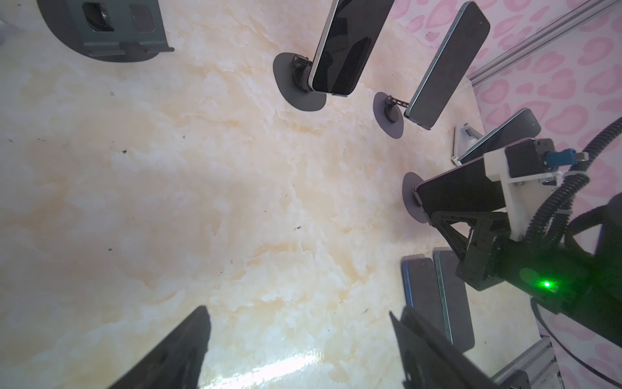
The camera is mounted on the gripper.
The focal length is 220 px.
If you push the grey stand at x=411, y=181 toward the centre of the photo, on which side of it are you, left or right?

Right.

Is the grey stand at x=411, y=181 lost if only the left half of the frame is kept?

Yes.

